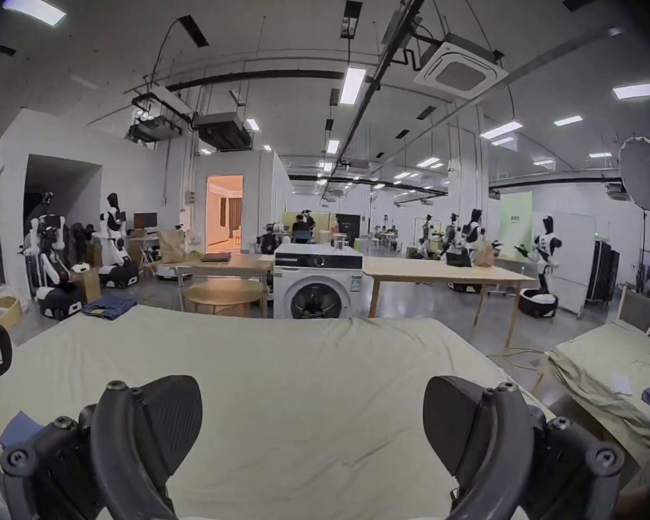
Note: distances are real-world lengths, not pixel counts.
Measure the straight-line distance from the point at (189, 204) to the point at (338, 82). 17.8ft
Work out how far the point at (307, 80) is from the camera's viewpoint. 16.8ft
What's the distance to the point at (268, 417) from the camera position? 1.5ft
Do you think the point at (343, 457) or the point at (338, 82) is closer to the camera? the point at (343, 457)
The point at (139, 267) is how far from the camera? 11.7ft
